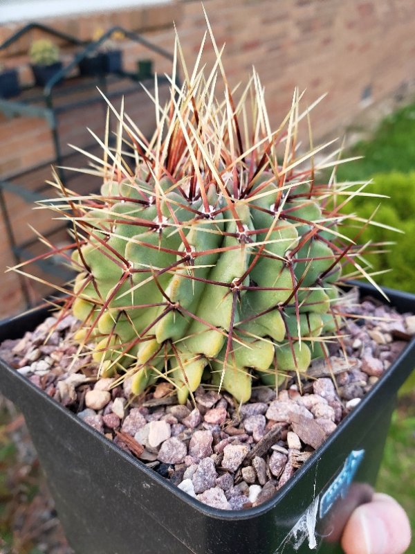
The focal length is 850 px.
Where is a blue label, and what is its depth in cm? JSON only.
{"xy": [341, 482], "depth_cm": 32.3}
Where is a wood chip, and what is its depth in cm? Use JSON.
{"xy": [334, 369], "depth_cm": 33.2}
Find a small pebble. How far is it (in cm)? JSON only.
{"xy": [286, 410], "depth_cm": 30.9}
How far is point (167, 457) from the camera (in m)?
0.296
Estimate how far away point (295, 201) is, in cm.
31.1
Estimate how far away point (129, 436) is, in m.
0.305
